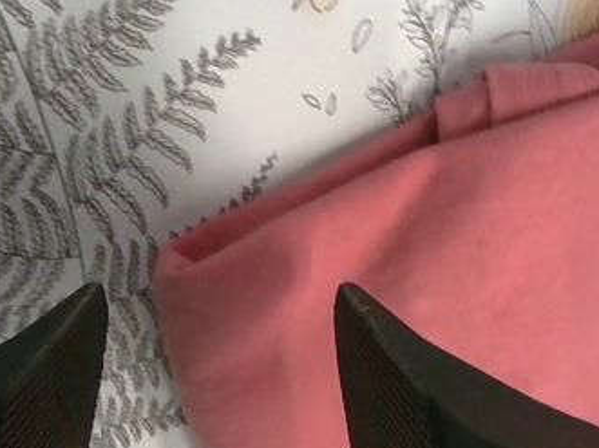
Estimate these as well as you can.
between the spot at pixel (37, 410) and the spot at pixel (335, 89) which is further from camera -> the spot at pixel (335, 89)
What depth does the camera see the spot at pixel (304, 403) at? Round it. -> roughly 17 centimetres
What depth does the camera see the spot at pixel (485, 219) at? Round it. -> roughly 17 centimetres
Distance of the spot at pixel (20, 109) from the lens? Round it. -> roughly 14 centimetres
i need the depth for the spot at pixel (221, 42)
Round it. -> roughly 16 centimetres
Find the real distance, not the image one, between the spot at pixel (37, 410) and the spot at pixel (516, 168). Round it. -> roughly 12 centimetres
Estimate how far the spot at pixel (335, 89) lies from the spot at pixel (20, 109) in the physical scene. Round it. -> roughly 7 centimetres
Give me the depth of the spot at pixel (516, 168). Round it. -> roughly 17 centimetres
